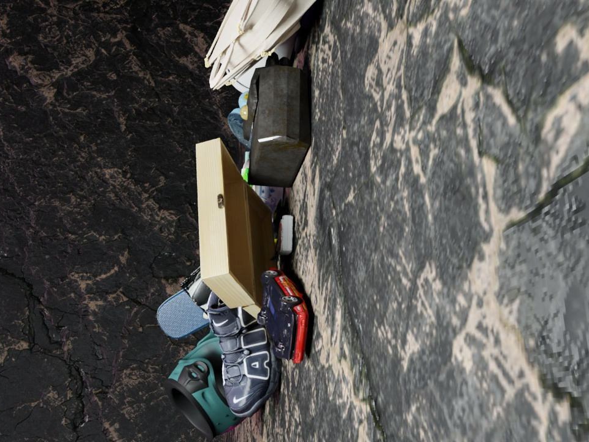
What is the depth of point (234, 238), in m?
0.918
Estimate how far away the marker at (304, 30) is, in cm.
92.2
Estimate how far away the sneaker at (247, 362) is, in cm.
96.9
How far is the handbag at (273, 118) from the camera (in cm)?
93.0
